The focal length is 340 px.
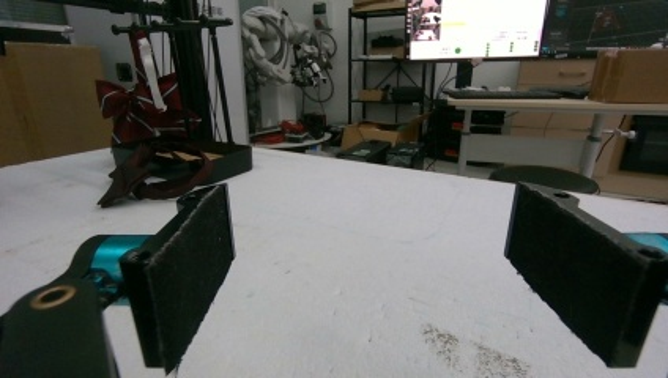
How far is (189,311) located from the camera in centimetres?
7.3

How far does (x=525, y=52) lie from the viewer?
1538 millimetres

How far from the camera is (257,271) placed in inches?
9.42

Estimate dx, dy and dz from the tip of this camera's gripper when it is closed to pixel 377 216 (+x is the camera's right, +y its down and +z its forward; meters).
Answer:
(0.032, 0.020, 0.212)

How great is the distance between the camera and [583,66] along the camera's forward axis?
79.51 inches

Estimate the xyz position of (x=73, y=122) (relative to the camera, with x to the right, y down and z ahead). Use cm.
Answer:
(-119.2, -30.1, 154.9)

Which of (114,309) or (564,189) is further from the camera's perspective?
(564,189)

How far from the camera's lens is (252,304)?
0.206 m

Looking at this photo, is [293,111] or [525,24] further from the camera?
[293,111]

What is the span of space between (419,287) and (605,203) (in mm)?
261

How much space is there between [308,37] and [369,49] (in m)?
0.599

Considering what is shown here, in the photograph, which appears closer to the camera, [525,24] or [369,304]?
[369,304]

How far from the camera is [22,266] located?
0.246 metres

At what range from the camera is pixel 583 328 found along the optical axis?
78 millimetres

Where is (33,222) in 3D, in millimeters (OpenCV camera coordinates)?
(-279, 32, 315)

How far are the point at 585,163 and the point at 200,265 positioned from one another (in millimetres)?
1973

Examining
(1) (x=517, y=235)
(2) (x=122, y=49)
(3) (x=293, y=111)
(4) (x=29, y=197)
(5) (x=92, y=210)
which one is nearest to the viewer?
(1) (x=517, y=235)

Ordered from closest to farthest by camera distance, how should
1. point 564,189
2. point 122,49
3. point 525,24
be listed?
point 564,189 < point 525,24 < point 122,49

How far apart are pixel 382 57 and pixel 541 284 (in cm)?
316.4

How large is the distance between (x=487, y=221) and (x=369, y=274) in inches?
5.63

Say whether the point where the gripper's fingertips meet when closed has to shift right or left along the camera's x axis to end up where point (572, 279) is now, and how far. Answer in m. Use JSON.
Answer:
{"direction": "right", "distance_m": 0.048}

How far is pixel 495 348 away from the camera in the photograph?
172 millimetres

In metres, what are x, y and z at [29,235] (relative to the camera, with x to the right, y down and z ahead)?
(-0.261, 0.041, 0.291)

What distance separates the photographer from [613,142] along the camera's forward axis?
194.9 centimetres

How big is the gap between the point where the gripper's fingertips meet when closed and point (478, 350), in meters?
0.115

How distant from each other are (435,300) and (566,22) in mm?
1790

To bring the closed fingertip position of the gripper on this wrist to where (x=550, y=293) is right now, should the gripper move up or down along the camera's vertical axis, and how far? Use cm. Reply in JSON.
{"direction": "down", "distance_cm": 2.1}
